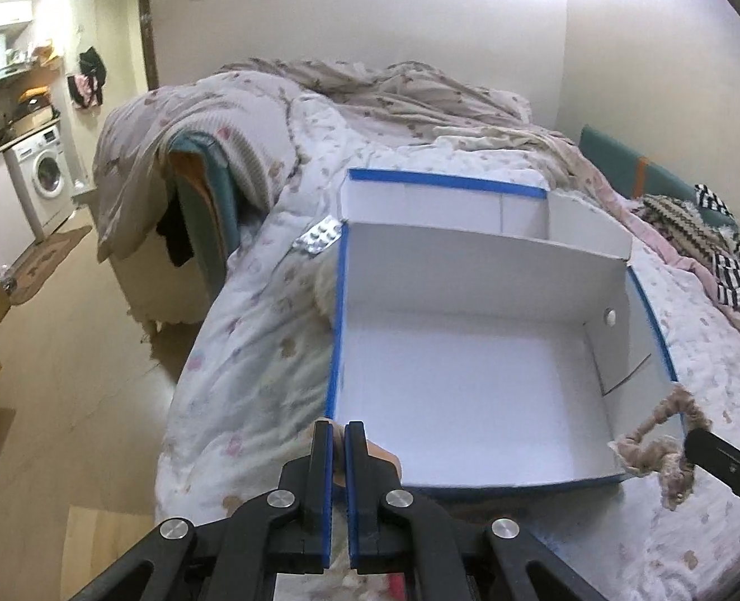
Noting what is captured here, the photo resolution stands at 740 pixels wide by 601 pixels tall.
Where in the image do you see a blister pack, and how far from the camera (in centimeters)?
[319, 236], 60.3 centimeters

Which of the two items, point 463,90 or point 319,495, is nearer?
point 319,495

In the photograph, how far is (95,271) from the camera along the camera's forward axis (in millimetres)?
1353

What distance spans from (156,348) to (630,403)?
1.236 m

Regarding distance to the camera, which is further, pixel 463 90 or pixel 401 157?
pixel 463 90

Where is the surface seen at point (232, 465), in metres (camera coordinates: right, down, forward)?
(-0.126, 0.151, 0.274)

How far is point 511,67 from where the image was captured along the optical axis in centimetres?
140.5

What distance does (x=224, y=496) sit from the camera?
24.7 centimetres

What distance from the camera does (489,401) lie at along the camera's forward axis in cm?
34.1

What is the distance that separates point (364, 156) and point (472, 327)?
743 mm

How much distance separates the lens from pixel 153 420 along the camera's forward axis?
799 mm

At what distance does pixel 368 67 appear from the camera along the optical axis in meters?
1.373

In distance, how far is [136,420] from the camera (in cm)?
79.1

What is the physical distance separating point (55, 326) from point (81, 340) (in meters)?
0.259

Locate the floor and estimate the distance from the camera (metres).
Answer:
(79, 351), 0.959 metres

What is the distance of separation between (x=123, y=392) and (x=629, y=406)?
1218 mm

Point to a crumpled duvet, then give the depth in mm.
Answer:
(370, 99), 1329 mm

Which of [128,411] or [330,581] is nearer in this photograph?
[330,581]

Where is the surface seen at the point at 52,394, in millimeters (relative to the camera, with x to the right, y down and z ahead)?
(-1121, 297, 797)

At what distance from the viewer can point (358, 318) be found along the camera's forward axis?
0.400 meters
